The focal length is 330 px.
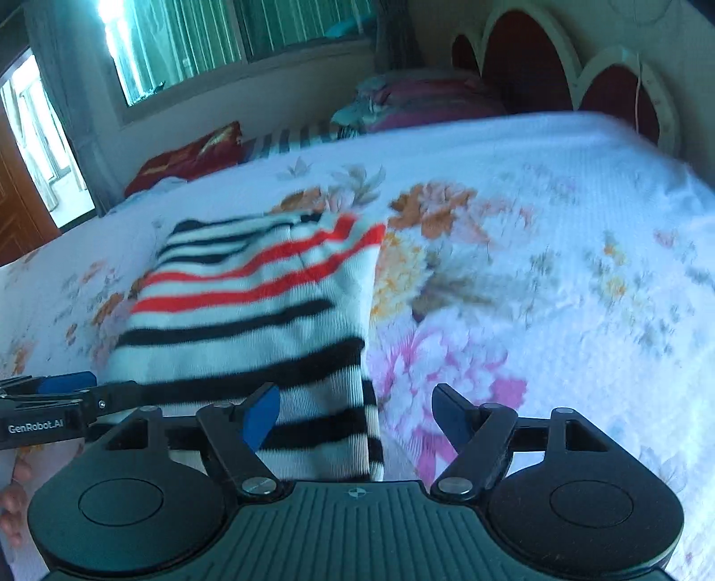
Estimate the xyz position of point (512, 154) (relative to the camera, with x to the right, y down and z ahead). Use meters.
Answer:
(0.225, -0.224, 0.407)

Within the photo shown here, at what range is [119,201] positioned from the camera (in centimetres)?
161.8

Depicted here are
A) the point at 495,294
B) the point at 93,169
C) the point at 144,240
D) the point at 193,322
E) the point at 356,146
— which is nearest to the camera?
the point at 193,322

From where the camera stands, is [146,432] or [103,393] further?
[103,393]

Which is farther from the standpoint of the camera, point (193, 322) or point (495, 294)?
point (495, 294)

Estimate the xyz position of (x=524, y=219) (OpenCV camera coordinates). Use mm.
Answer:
(175, -94, 307)

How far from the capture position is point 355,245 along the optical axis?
0.252m

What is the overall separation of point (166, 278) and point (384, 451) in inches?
9.19

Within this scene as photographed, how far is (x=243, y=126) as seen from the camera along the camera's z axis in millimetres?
1619

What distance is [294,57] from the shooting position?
4.670 feet

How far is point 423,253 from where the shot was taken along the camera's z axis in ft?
0.982

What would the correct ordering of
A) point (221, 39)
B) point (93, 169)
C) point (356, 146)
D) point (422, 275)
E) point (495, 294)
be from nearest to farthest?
point (495, 294)
point (422, 275)
point (356, 146)
point (93, 169)
point (221, 39)

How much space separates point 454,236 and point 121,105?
2.213 meters

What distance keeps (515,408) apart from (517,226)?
19.5 centimetres

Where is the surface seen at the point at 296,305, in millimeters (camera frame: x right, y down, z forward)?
(-40, -2, 214)

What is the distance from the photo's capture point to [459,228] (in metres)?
0.315

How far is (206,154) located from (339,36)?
3.576 feet

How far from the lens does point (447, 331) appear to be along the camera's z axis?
0.237 metres

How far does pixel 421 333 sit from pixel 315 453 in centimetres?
12.5

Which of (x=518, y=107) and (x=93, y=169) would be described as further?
(x=93, y=169)

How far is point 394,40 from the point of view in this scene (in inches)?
52.39

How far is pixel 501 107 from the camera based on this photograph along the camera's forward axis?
34.53 inches

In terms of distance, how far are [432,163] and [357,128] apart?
73.4cm
